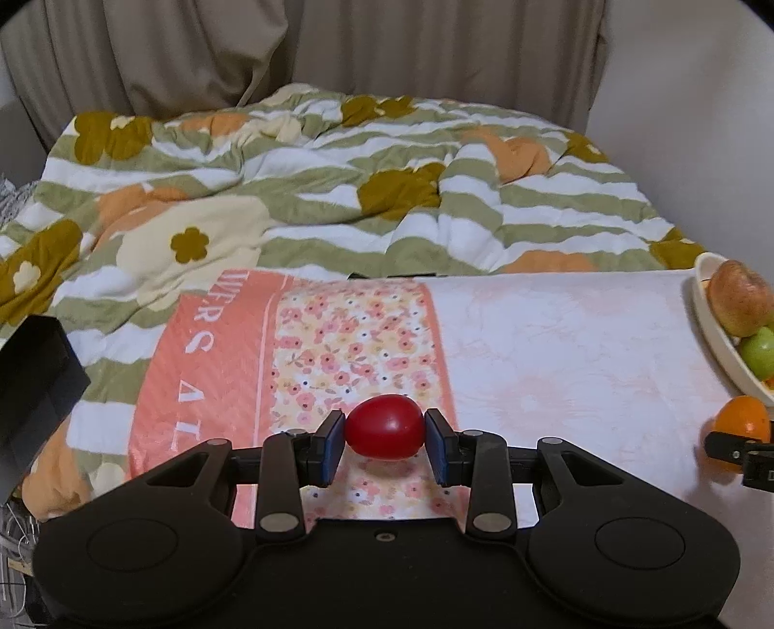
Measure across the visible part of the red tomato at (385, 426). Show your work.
Actual size ≈ 2.7 cm
Edges: (385, 394), (385, 459)
Size in pixels = 459 − 394 = 65 px
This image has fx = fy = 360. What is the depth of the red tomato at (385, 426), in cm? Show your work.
Depth = focal length × actual size / size in pixels = 360 × 2.7 / 65 = 15.0 cm
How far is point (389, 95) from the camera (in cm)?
109.7
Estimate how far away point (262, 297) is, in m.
0.256
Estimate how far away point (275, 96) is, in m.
0.909
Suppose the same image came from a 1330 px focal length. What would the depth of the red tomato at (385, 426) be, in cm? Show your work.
Depth = focal length × actual size / size in pixels = 1330 × 2.7 / 65 = 55.2 cm
